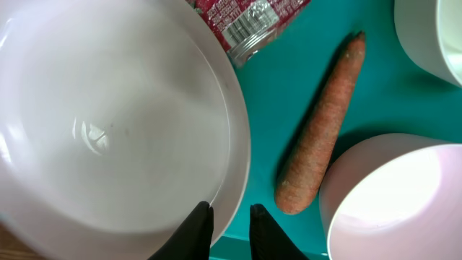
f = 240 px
Prompt: Which way along the image's horizontal axis does the large plate located at (109, 130) need to go to meet the bowl located at (433, 36)? Pick left or right.
[a] left
[b] right
Response: [b]

Prompt: When the bowl located at (433, 36) is moved to the carrot located at (321, 145), does it go right or left in the photo?
[a] left
[b] right
Response: [a]

Prompt: Which side of the image would the teal tray located at (289, 94) move toward on its way to the large plate located at (109, 130), the left or the right?
[a] right
[b] left
Response: [b]

Prompt: For the red wrapper located at (249, 22) and the smaller plate located at (397, 202), which is closer to the gripper's fingertips?
[a] the smaller plate
[b] the red wrapper
Response: [b]

